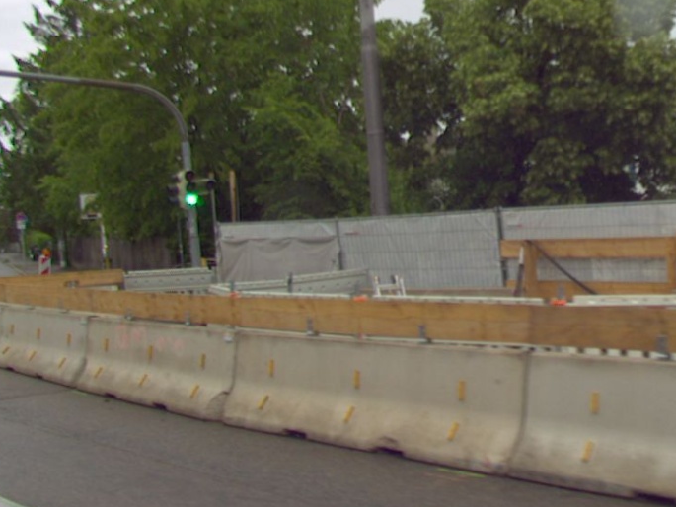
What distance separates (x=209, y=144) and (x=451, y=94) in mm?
13036

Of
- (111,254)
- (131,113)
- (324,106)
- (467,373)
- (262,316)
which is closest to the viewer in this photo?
(467,373)

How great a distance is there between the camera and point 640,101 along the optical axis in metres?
15.4

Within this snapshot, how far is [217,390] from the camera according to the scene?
30.7 ft

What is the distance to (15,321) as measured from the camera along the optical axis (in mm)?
14519

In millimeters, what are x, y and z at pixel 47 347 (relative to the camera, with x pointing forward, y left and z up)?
(13218, 3644, -1162)

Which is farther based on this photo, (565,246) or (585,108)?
(585,108)

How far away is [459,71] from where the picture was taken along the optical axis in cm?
1993

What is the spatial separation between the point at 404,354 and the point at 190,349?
3.10m

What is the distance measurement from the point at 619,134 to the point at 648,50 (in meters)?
2.80

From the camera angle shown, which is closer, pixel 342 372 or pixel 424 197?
pixel 342 372

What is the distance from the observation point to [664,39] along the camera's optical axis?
15.2m

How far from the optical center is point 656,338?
5863 millimetres

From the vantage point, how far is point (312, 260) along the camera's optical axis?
59.4ft

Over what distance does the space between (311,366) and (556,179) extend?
918 cm

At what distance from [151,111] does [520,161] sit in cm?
1464

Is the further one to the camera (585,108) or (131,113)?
(131,113)

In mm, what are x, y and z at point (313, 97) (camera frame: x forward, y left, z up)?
(27169, 608, 4149)

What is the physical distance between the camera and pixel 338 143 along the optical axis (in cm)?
2475

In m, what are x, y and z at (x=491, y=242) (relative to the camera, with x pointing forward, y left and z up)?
(15.35, -2.44, 0.17)

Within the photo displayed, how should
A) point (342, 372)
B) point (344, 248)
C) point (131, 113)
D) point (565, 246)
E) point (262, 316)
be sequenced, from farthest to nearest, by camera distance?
point (131, 113) → point (344, 248) → point (565, 246) → point (262, 316) → point (342, 372)

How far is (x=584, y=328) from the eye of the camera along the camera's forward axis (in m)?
6.26

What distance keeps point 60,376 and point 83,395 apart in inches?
45.0
